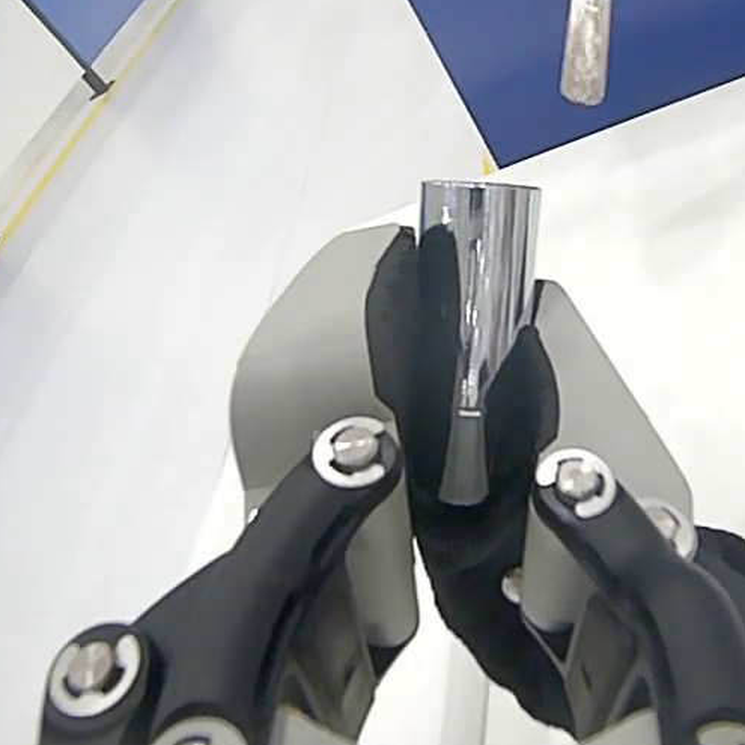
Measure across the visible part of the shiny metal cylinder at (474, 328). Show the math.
True size ≈ 5.0 cm
Edge pixels: (467, 505), (480, 183)
Size in the image = √((480 − 467)² + (505 − 183)²) = 322 px
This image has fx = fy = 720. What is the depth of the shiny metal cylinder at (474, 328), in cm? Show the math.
Depth = focal length × true size / size in the image = 720 × 5.0 / 322 = 11.2 cm
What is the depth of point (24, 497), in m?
1.787
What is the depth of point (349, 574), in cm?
8.0
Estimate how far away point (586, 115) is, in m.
0.722
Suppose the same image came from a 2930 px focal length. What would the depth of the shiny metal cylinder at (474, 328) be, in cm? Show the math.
Depth = focal length × true size / size in the image = 2930 × 5.0 / 322 = 45.5 cm
